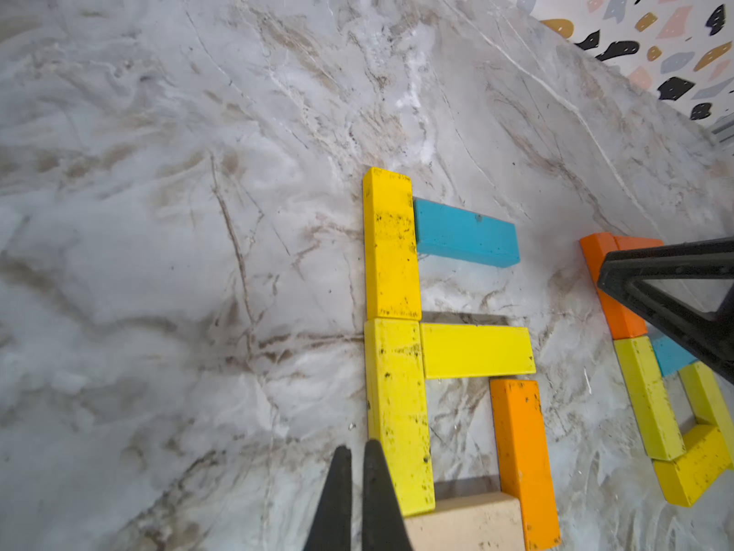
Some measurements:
Would the blue plank located at (460, 234) make it through a 20 mm-wide passage? (yes/no)
Answer: No
Measure how far the yellow plank located at (393, 343) and the blue plank located at (460, 234) are from each other.
Answer: 90 mm
width of the yellow plank located at (393, 343)?
Answer: 31 mm
Determine whether the yellow plank located at (393, 343) or the blue plank located at (460, 234) is closer to the camera.
Answer: The yellow plank
